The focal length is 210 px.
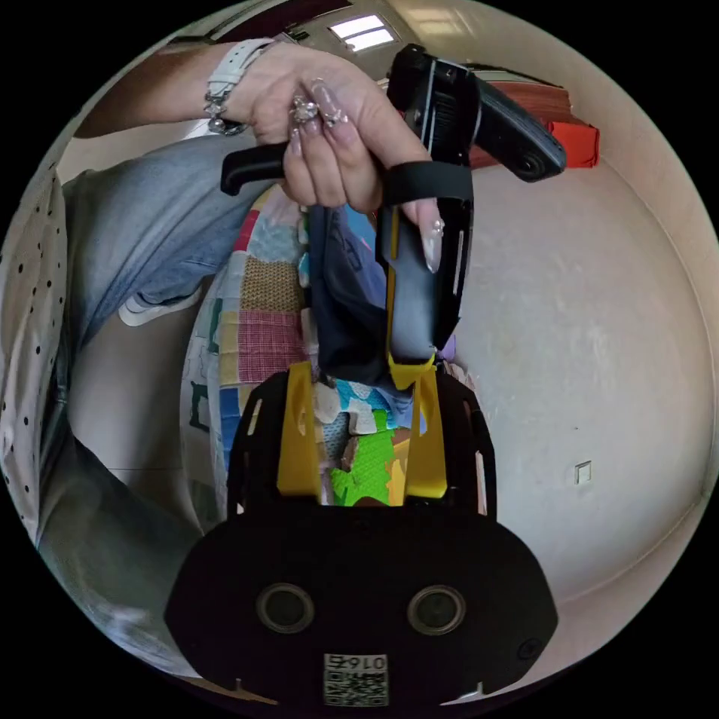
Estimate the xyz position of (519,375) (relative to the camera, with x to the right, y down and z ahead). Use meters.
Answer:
(0.778, 0.073, 0.859)

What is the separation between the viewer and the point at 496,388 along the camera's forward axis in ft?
2.97

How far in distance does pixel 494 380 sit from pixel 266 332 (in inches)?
41.34

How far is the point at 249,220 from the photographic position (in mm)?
215

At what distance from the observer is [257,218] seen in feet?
0.72

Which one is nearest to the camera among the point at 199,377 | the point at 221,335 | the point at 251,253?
the point at 221,335

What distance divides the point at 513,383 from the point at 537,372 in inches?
5.54

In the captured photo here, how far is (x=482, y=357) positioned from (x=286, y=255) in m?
1.02

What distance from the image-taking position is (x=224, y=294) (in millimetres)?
188

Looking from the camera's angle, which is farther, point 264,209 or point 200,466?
point 200,466

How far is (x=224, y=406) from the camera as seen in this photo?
0.521 ft

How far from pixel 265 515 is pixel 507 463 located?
3.821ft

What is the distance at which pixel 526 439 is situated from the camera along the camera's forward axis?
0.79 meters

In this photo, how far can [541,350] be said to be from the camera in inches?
32.28

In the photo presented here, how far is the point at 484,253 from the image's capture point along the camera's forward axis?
101.9 centimetres

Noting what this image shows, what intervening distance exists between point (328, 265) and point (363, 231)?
1.193 ft

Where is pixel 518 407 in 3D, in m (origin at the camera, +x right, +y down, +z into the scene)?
(0.768, 0.224, 0.838)

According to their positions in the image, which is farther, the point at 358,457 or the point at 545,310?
the point at 545,310

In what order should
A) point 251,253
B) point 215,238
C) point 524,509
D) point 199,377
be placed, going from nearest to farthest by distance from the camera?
point 251,253, point 215,238, point 199,377, point 524,509

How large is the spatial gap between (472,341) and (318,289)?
1007 millimetres

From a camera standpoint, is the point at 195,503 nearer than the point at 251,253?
No

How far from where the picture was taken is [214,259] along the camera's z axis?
29.6 centimetres

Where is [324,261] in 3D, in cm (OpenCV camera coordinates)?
(-3.7, -10.2, 20.9)
